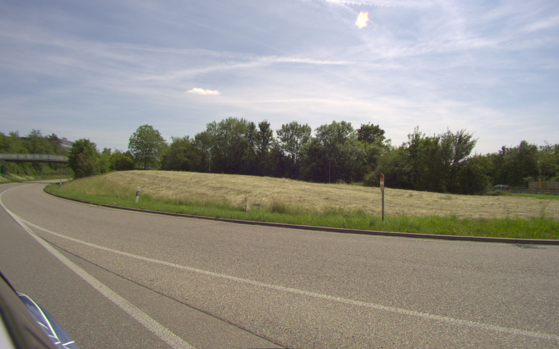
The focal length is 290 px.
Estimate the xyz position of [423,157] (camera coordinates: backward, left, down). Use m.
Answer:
(-35.75, -18.27, -1.93)

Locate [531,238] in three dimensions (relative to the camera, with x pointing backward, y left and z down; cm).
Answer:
(-733, -648, 160)

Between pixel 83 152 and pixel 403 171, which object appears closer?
pixel 403 171

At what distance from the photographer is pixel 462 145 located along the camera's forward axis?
116ft

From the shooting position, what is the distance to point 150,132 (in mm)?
68169

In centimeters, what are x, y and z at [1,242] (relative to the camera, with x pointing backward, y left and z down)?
(-717, 676, 165)

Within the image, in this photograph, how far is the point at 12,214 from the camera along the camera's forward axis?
1301cm

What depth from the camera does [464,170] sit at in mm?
33733

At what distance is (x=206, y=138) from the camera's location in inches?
2338

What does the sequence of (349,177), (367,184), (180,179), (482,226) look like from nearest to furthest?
(482,226) → (180,179) → (367,184) → (349,177)

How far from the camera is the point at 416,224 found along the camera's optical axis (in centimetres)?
831

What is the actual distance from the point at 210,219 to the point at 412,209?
8.54 metres

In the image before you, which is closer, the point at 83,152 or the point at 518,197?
the point at 518,197

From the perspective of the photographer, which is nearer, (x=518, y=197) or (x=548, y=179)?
(x=518, y=197)

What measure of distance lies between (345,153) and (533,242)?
3652cm

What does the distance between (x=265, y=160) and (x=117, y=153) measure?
1411 inches

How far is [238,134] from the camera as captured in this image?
58.1 meters

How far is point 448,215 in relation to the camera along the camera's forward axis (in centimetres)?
1067

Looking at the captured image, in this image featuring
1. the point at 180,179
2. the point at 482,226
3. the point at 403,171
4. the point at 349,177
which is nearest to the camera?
the point at 482,226

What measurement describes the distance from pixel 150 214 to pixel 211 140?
4747 cm

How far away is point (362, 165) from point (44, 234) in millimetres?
44184

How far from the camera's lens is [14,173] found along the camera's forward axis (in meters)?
77.5

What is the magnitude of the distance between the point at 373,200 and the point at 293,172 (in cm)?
3496
